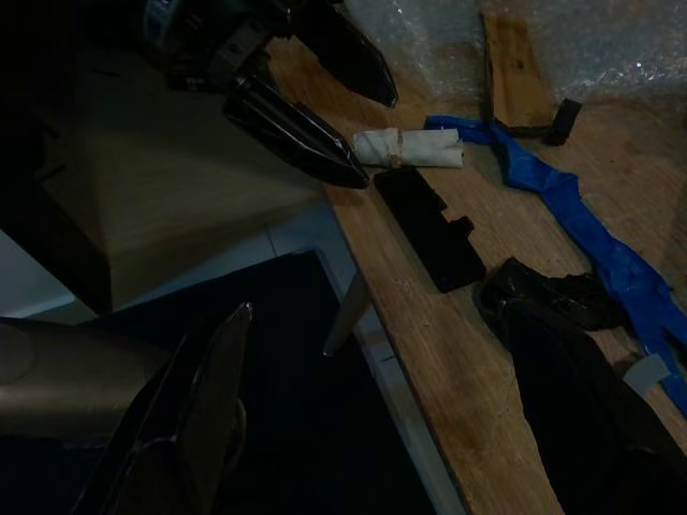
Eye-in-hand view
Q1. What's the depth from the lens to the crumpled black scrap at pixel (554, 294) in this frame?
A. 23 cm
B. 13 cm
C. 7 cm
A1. A

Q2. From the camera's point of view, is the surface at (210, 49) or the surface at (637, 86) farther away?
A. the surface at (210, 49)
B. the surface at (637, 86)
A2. B

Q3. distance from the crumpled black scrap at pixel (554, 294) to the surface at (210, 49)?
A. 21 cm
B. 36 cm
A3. A

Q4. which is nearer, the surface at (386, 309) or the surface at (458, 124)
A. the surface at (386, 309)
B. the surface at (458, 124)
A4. A

